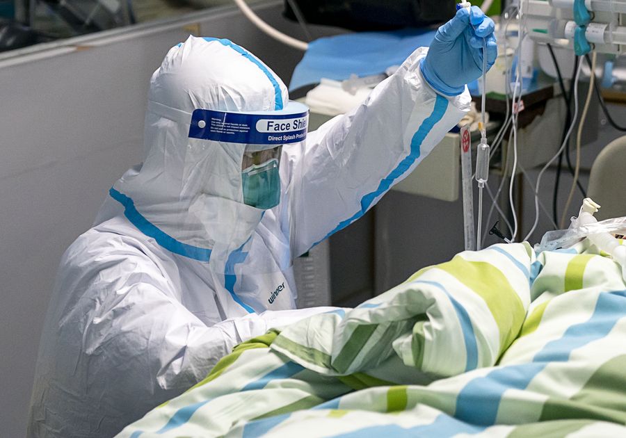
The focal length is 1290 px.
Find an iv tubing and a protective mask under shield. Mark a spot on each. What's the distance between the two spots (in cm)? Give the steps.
Iv tubing: at (482, 142), depth ≈ 255.0 cm
Protective mask under shield: at (261, 185), depth ≈ 272.0 cm
Difference across the image ≈ 44.9 cm
Depth difference = 272.0 − 255.0 = 17.0 cm
Distance = √(difference across the image² + depth difference²) = √(44.9² + 17.0²) = 48.0 cm
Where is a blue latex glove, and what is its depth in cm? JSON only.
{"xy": [460, 51], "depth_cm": 263.9}
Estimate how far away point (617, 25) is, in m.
2.952
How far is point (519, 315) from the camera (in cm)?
208.4
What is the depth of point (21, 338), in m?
3.679
